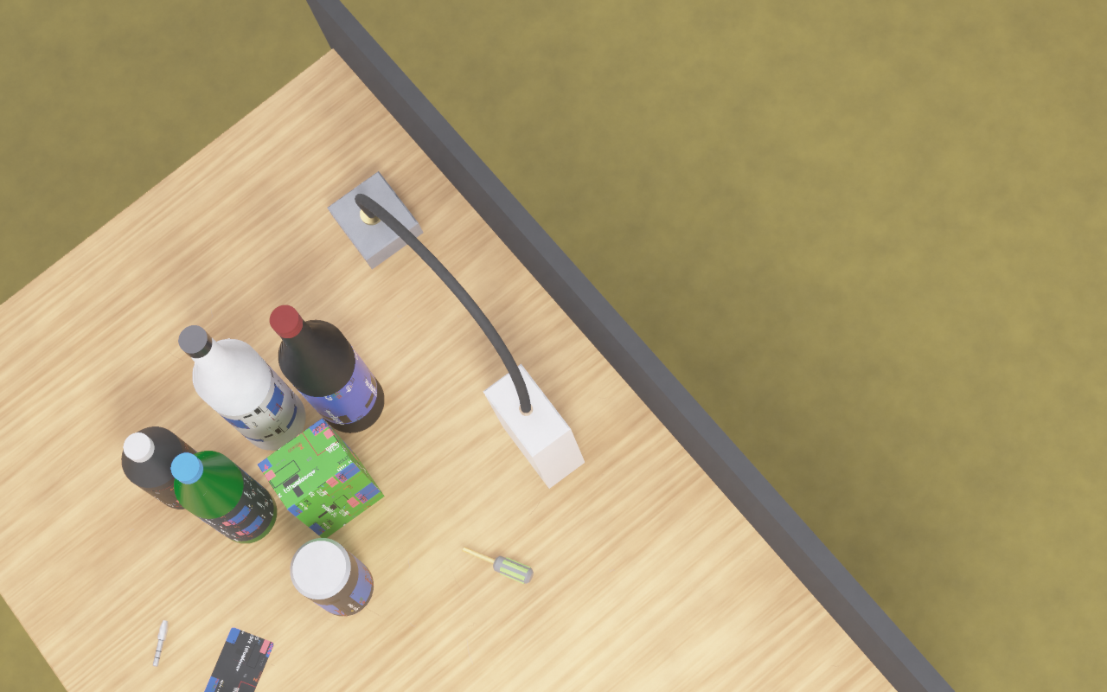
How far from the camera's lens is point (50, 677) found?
280.0 cm

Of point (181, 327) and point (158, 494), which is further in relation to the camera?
point (181, 327)

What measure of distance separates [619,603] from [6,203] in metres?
1.645

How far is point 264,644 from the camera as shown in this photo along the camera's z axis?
1.951 metres

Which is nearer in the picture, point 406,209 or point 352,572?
point 352,572

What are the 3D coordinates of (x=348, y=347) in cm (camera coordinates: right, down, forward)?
(-21.9, 0.1, 186.0)

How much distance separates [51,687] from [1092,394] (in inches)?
67.81

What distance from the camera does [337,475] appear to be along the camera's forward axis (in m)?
1.840

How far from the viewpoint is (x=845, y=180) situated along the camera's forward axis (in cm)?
289.8

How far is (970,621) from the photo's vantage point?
2.653 meters

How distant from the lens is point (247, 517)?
6.274 feet

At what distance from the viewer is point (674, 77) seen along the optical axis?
2993mm

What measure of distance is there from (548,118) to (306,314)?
1.034m

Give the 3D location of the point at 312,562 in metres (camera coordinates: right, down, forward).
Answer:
(-0.256, 0.230, 1.848)

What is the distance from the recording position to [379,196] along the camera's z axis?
2066mm

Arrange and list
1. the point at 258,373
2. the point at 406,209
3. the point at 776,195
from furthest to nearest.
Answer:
1. the point at 776,195
2. the point at 406,209
3. the point at 258,373

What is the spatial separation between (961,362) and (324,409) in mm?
1246
